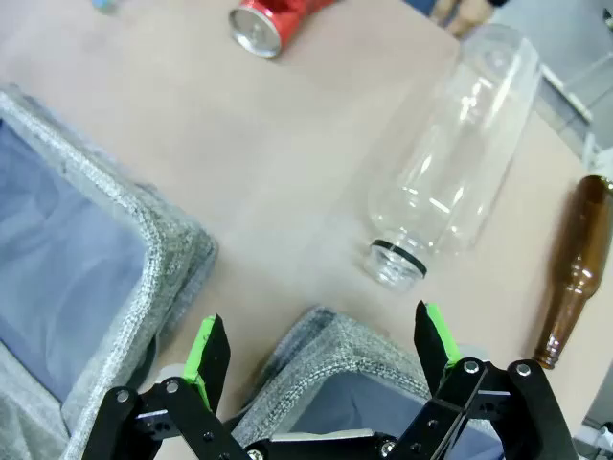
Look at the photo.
Input: point x=121, y=307 or point x=410, y=173 nearer to camera
[1] point x=121, y=307 [2] point x=410, y=173
Output: 1
Input: Give me the depth of the red can at x=268, y=21.
[1] 0.114 metres [2] 0.057 metres [3] 0.227 metres
Output: 3
Input: What distance is point x=98, y=100 from the camera at?
[1] 0.247 metres [2] 0.380 metres
Output: 1
Input: How far does point x=205, y=70 lie from the point of view of this shot?
[1] 0.141 metres [2] 0.261 metres
Output: 2
